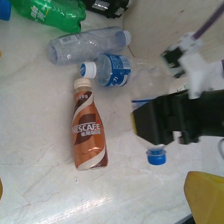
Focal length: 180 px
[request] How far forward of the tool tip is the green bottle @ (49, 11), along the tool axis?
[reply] 11.3 inches.
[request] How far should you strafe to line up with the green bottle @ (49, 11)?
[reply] Left: 2.8 inches.
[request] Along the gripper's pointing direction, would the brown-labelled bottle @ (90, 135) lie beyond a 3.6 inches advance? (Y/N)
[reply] Y.
